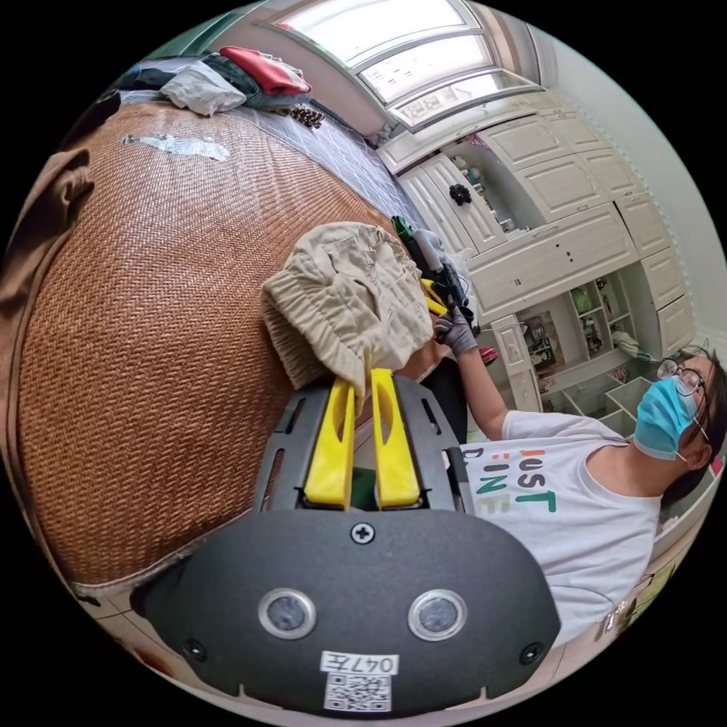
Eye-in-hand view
<question>Estimate depth: the spot at pixel (216,384).
a) 5.6 inches
b) 54.5 inches
c) 25.6 inches
d) 12.0 inches</question>
<answer>a) 5.6 inches</answer>
<question>Say which is nearer to the lens: the spot at pixel (355,214) or the spot at pixel (260,226).
a) the spot at pixel (260,226)
b) the spot at pixel (355,214)</question>
<answer>a) the spot at pixel (260,226)</answer>
<question>In this picture, how far from the camera is the spot at pixel (403,494)?
a) 1.6 inches
b) 1.1 inches
c) 2.4 inches
d) 3.7 inches</question>
<answer>c) 2.4 inches</answer>
<question>Okay, how far behind the spot at pixel (438,254) does the spot at pixel (479,207) sit?
a) 14.1 inches
b) 3.4 inches
c) 6.9 inches</question>
<answer>a) 14.1 inches</answer>
<question>What's the distance to the spot at pixel (414,366) from the camera position?
a) 9.4 inches
b) 20.6 inches</question>
<answer>b) 20.6 inches</answer>
<question>Roughly how far is the spot at pixel (403,494) from the spot at pixel (355,214) in the actual scene?
a) 61.6 inches
b) 29.2 inches
c) 42.4 inches</question>
<answer>b) 29.2 inches</answer>
<question>In three-dimensional space, how far apart are the spot at pixel (414,366) and the spot at pixel (216,384)?
a) 17.6 inches
b) 26.6 inches</question>
<answer>a) 17.6 inches</answer>
